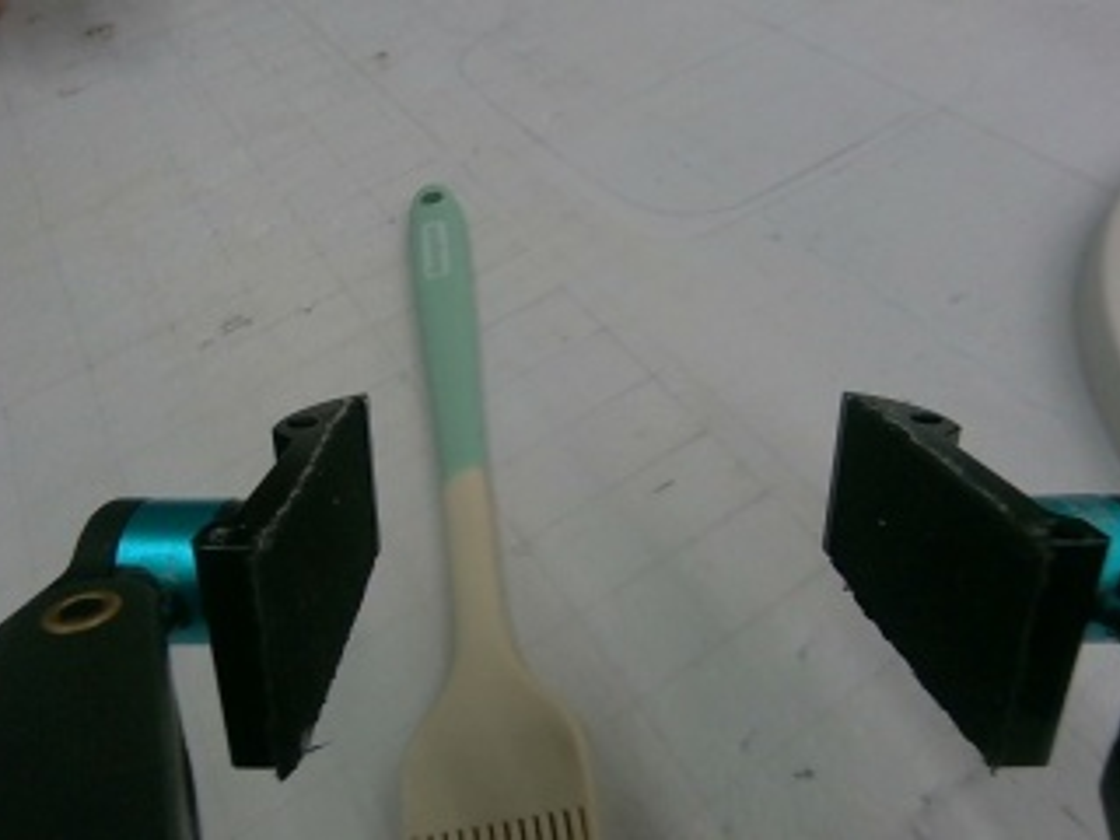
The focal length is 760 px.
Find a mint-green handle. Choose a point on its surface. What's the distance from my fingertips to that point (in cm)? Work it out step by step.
Where the fingertips would meet: at (584, 463), depth ≈ 11.2 cm
Mint-green handle: at (439, 229), depth ≈ 21.7 cm
Ahead = object depth − fingertip depth = 21.7 − 11.2 = 10.5 cm
Right of the fingertips ≈ -3.3 cm
Down from the fingertips ≈ -6.1 cm
Distance = √(ahead² + right² + down²) = √(10.5² + (-3.3)² + (-6.1)²) = 12.6 cm
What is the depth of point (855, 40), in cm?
25.6
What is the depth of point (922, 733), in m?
0.125
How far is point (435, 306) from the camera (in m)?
0.199
